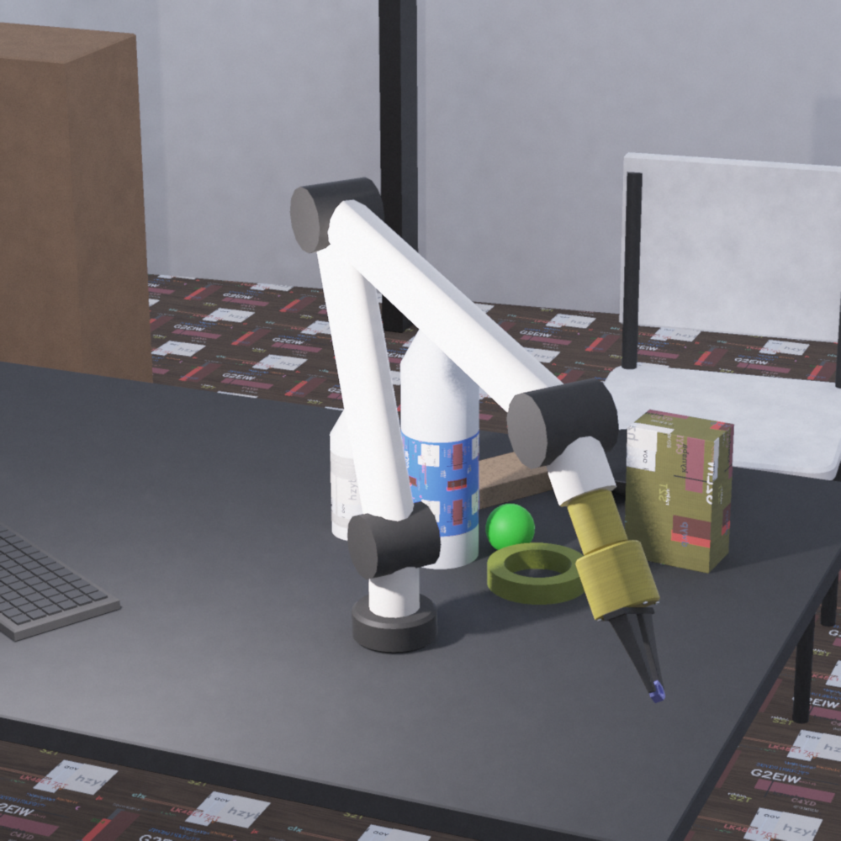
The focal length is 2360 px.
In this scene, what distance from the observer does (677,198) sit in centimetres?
409.9

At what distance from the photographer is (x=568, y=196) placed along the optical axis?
5884mm

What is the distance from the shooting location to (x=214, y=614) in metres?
2.583

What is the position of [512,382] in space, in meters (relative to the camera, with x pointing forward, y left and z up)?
(2.153, -0.084, 0.035)

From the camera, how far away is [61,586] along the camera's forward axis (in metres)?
2.611

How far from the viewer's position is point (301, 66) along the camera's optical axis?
595.9cm

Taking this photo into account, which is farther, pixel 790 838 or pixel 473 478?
pixel 790 838

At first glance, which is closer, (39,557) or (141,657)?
(141,657)

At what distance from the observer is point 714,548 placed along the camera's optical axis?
8.787ft

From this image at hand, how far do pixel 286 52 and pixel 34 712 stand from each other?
378.7 centimetres

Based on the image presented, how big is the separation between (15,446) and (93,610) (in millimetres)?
532

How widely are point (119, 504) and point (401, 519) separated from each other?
53.2 cm

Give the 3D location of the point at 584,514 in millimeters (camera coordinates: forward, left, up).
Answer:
(2091, -145, -83)

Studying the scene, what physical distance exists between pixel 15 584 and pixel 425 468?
473 mm

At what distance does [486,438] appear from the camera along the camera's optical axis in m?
3.066

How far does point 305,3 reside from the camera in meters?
5.898

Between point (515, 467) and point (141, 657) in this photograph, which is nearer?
point (141, 657)
